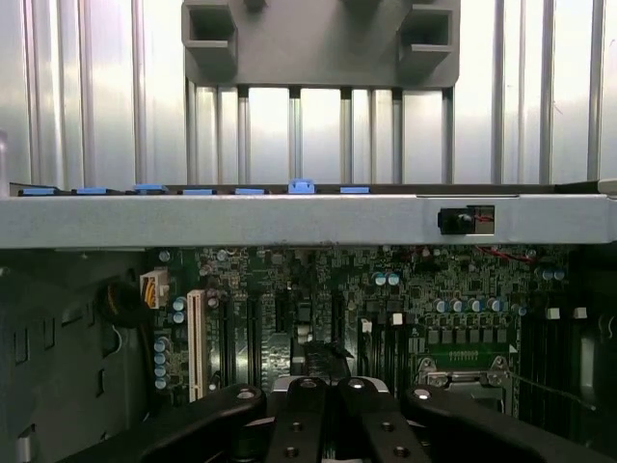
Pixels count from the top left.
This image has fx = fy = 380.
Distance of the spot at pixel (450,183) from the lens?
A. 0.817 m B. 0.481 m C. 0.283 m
C.

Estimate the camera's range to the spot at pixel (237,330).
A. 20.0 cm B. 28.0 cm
B.

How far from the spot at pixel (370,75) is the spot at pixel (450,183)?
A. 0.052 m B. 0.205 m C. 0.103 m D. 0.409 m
C.

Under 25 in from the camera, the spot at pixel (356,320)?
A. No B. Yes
B.

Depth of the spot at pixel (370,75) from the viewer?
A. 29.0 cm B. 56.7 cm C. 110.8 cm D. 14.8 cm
A.

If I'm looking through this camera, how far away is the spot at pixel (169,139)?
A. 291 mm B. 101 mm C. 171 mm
A.

